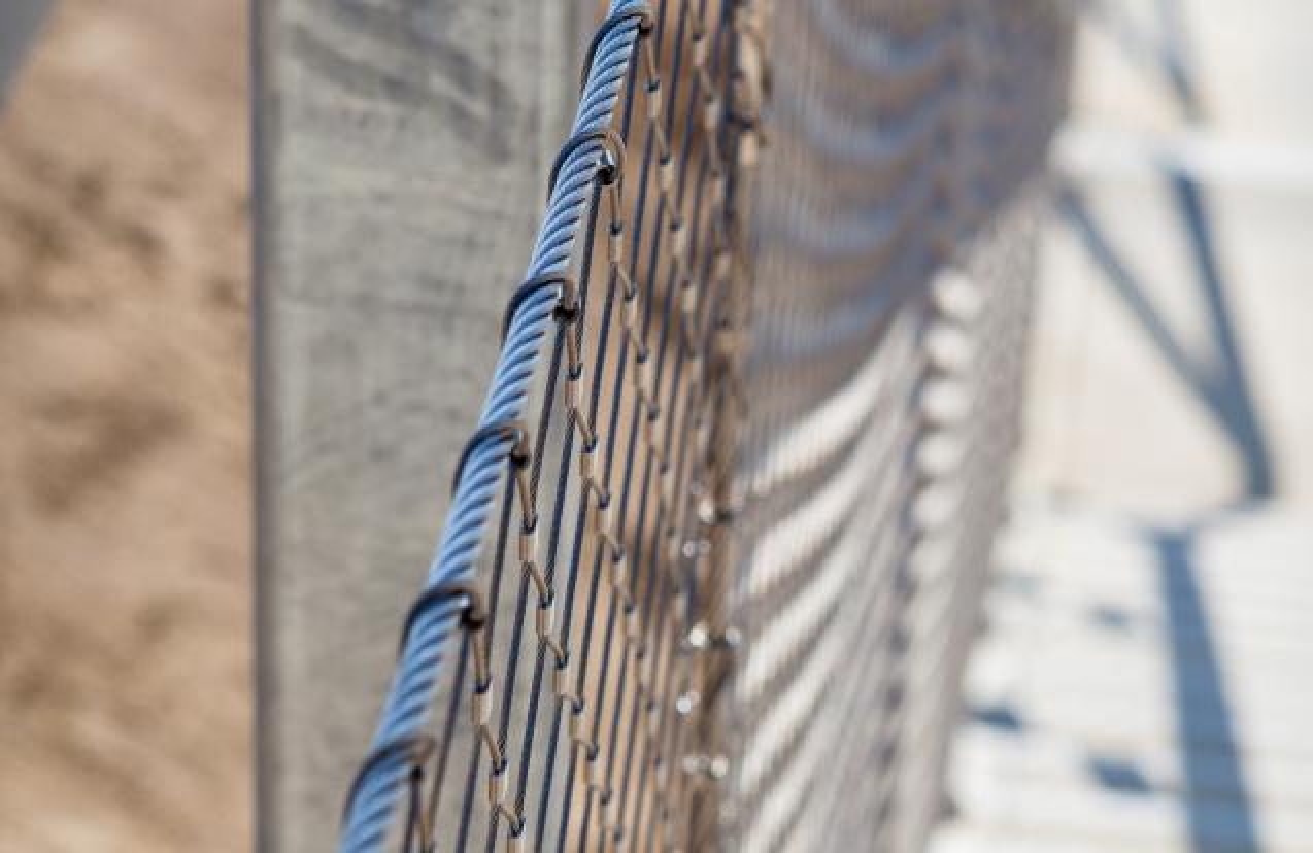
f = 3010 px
The range from the camera to the wire tie @ (386, 755) is 50.2 cm.
